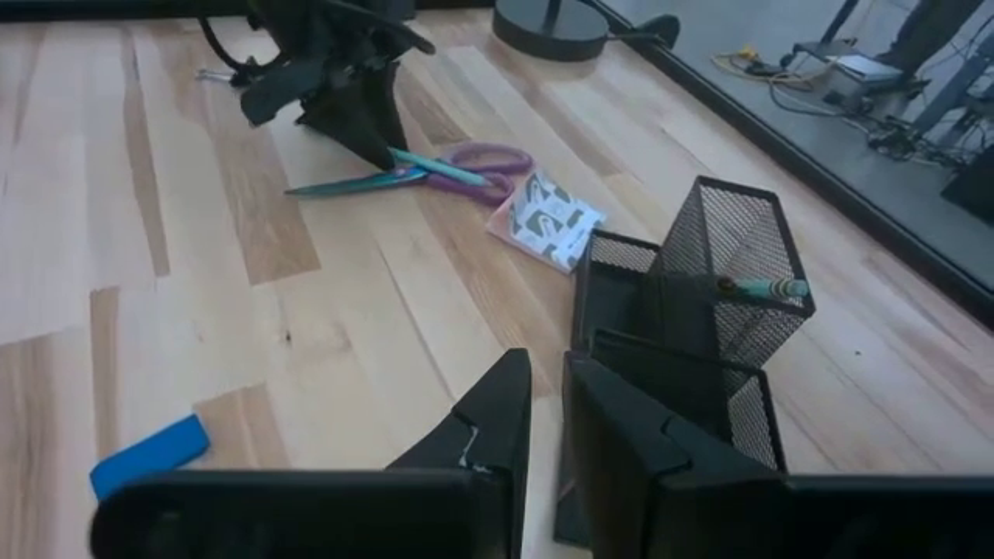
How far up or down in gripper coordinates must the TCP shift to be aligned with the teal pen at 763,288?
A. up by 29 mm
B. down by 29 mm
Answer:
B.
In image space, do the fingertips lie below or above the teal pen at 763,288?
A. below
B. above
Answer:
A.
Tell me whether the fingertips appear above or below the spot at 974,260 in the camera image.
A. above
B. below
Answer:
B.
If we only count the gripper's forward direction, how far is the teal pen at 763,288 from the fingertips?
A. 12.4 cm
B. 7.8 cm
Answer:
A.
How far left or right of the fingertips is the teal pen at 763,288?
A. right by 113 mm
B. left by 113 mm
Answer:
A.
